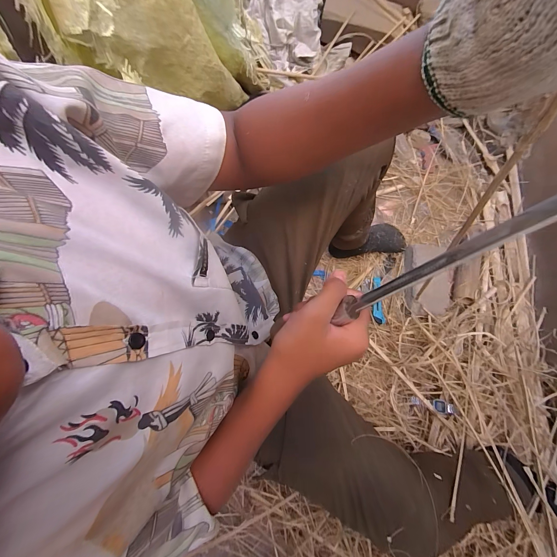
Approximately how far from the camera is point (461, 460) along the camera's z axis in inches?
22.04

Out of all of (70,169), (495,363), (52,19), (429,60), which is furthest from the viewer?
(495,363)

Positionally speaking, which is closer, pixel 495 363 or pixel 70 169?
pixel 70 169

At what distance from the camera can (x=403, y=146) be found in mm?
845

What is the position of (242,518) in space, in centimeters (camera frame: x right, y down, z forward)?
(-8.6, 57.3, 62.0)

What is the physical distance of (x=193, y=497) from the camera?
0.852 feet

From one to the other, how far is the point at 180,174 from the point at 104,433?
213mm

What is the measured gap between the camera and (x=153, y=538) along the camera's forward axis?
0.708 feet

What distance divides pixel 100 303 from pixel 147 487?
15.3 centimetres

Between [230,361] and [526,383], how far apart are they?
0.780 metres

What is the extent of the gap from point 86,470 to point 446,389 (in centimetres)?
76.4

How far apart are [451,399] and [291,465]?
47.0 cm

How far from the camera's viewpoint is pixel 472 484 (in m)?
0.526

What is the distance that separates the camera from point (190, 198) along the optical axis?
28.6 centimetres

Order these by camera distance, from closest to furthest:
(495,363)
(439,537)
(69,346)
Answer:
1. (69,346)
2. (439,537)
3. (495,363)

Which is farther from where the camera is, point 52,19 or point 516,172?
point 516,172

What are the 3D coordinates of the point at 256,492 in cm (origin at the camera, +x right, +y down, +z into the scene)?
(-5.1, 49.9, 60.5)

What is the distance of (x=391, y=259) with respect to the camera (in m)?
0.798

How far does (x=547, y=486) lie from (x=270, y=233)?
2.640 ft

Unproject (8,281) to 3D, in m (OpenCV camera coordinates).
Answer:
(-0.145, 0.002, 0.139)

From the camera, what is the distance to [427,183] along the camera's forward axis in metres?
0.840

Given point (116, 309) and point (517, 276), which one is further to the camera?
point (517, 276)

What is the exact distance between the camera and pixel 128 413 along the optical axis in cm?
17.6
